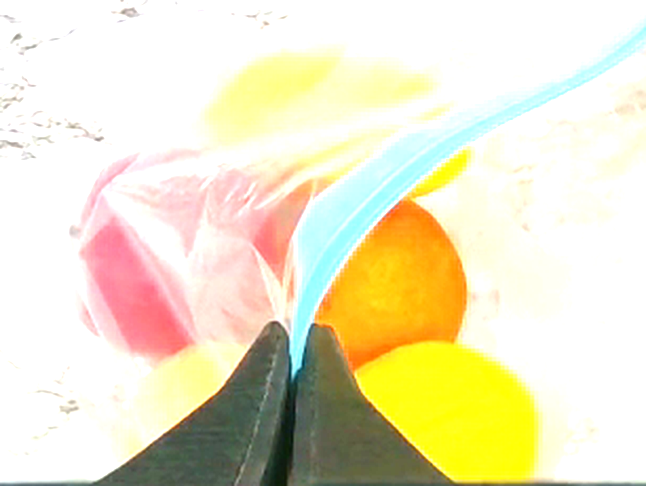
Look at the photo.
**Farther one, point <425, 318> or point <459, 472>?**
point <425, 318>

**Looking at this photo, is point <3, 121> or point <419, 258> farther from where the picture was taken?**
point <3, 121>

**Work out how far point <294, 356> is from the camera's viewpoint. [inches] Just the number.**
4.9

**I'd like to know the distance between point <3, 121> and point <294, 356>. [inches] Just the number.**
10.8

